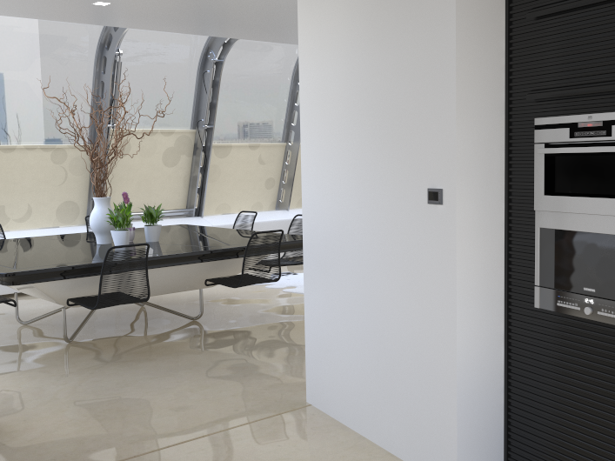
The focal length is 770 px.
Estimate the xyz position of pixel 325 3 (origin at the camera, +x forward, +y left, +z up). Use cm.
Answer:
(426, -10, 125)

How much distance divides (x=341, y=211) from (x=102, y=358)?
268 cm

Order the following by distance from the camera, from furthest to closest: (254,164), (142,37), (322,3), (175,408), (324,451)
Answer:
(254,164)
(142,37)
(175,408)
(322,3)
(324,451)

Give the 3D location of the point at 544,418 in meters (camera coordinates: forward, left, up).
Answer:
(3.34, -1.02, -0.81)

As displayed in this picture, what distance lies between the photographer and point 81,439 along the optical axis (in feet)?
13.8

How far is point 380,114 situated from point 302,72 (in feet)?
2.97

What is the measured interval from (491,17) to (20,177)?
7.02 meters

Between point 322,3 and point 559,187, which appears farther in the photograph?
point 322,3

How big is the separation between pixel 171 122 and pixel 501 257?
734 cm

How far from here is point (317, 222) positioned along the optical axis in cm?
450

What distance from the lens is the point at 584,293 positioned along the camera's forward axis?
3098mm

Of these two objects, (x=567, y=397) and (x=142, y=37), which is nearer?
(x=567, y=397)

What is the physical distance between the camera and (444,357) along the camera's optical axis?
348 cm

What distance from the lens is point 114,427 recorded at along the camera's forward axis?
439cm

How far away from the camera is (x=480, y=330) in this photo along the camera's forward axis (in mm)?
3453

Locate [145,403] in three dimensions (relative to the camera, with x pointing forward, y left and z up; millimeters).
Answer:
(4823, 1016, -1084)

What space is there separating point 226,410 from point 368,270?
4.44 ft

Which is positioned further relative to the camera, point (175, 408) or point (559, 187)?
point (175, 408)

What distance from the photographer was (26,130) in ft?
29.3

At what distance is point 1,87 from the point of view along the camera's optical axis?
8579 millimetres

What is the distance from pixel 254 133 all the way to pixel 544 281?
26.8ft

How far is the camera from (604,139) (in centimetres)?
295

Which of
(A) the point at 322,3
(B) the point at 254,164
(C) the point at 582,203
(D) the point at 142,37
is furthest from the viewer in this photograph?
(B) the point at 254,164
